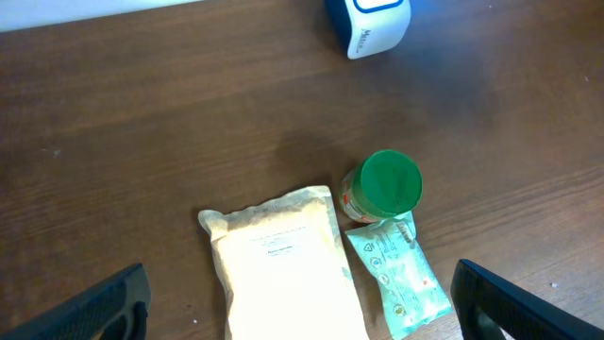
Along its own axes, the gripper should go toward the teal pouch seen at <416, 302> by 12.1cm right and 19.4cm down.
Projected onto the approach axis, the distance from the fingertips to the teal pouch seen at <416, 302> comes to 15.7cm.
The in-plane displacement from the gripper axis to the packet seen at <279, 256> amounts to 2.4cm left and 15.2cm down.
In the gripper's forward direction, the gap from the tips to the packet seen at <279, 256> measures 18.1cm.
